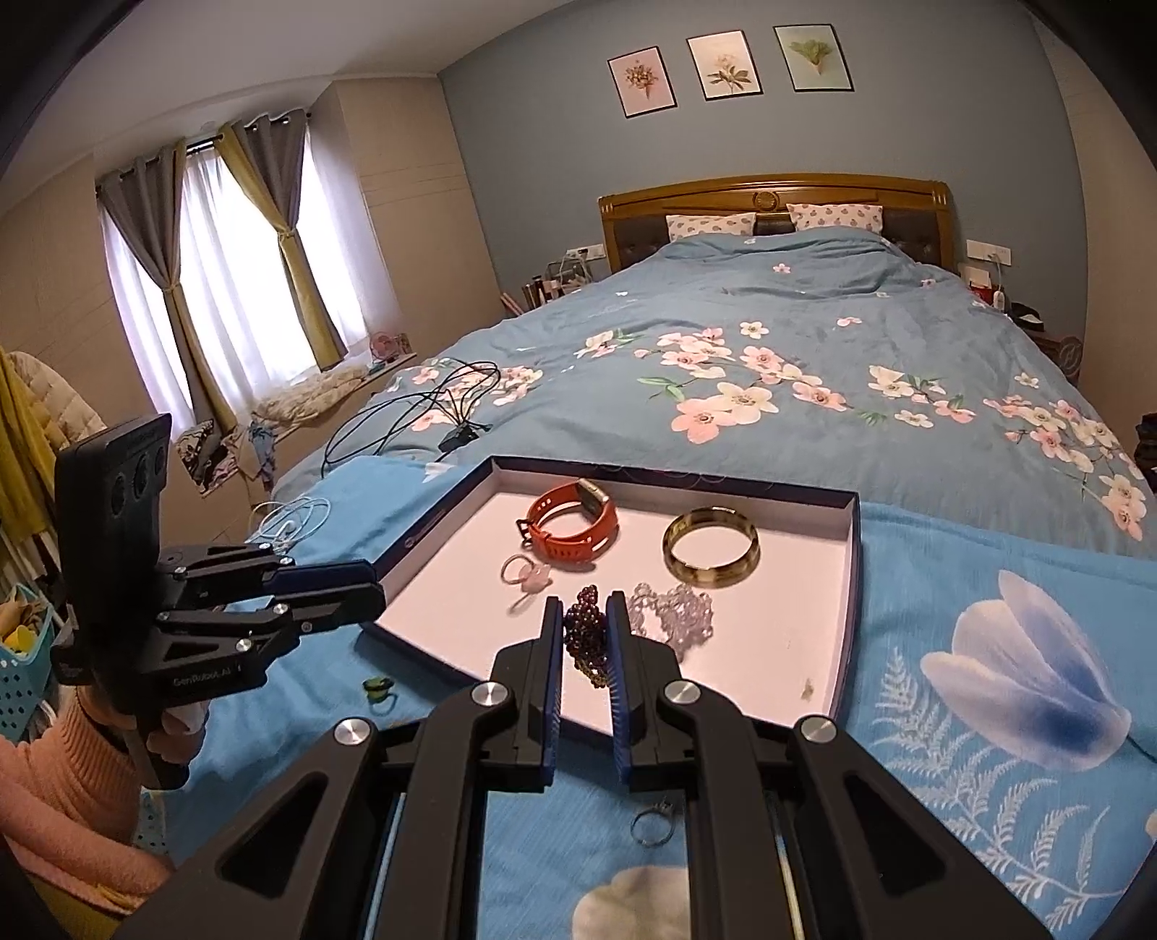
the orange watch grasp width: 6cm
the blue blanket at (813, 357) depth: 71cm
